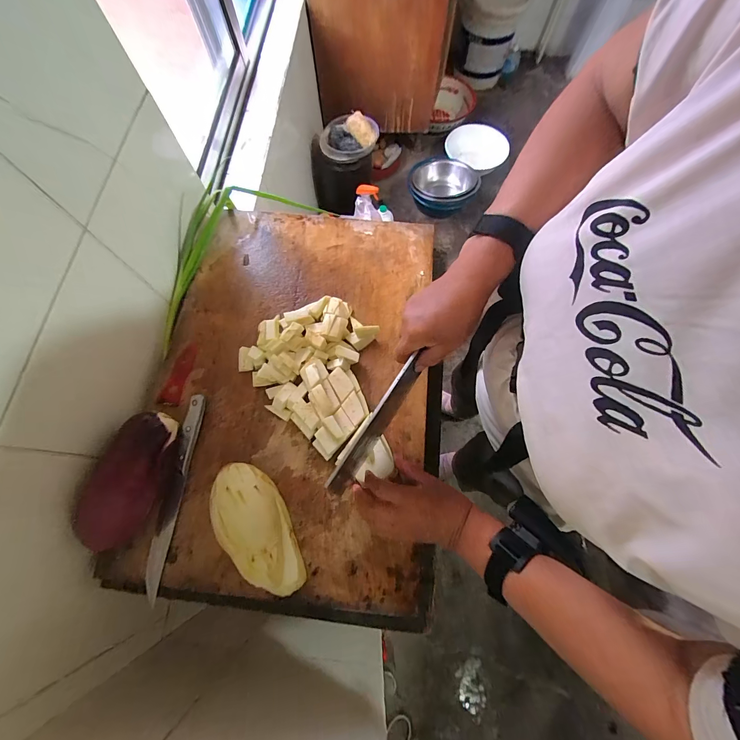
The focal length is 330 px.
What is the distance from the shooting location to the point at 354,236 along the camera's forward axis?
57.4 cm

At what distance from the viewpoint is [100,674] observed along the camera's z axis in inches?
17.54

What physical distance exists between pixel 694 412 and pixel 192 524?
0.50 m

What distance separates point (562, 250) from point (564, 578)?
29.8cm

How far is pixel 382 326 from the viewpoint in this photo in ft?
1.71

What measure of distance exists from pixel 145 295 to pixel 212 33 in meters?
0.94

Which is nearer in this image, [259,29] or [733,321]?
[733,321]

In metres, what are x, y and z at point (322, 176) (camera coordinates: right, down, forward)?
(-0.190, -0.768, 1.305)

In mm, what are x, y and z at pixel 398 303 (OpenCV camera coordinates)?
(45, -107, 534)

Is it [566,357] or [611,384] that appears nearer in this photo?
[611,384]

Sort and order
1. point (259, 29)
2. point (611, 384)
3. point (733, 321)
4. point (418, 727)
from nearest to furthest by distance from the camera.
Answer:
point (733, 321) < point (611, 384) < point (418, 727) < point (259, 29)

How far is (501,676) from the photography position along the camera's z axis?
39.60 inches

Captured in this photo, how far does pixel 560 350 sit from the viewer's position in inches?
10.00

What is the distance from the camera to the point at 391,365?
502 millimetres

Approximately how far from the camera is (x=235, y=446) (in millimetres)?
458

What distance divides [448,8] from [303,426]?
1.54 meters

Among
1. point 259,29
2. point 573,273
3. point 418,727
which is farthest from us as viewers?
point 259,29

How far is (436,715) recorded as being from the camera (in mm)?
951

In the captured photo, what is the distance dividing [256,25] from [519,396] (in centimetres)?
166.0

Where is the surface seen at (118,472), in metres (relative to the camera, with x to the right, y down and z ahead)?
(-0.291, 0.118, 0.383)

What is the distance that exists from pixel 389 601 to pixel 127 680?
385 mm

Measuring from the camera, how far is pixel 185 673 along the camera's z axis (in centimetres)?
48.4

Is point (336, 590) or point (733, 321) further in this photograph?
point (336, 590)
